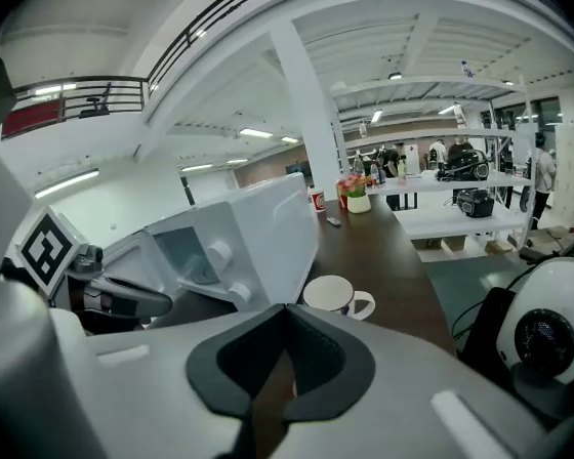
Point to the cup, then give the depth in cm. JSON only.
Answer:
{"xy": [331, 295], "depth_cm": 19.6}

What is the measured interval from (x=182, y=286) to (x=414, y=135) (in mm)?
1551

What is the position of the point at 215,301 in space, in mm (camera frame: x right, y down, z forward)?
(-184, 184, 357)

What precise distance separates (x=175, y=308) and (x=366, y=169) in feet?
4.642

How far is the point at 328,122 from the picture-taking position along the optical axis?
94.9 cm

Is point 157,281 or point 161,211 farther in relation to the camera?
point 161,211

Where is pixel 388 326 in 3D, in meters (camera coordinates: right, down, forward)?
(0.162, 0.152, 0.195)

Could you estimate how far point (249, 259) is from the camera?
19.6 centimetres

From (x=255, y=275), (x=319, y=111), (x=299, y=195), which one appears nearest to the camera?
(x=255, y=275)

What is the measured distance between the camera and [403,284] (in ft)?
0.851

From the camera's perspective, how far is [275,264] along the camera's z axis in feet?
0.795

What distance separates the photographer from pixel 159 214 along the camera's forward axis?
296.9 centimetres

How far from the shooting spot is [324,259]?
425 mm

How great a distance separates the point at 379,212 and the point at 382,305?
514 millimetres

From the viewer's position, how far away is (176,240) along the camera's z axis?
449 millimetres

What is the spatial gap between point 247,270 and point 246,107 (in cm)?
337.7

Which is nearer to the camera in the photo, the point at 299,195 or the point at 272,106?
the point at 299,195

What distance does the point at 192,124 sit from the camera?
2412 mm
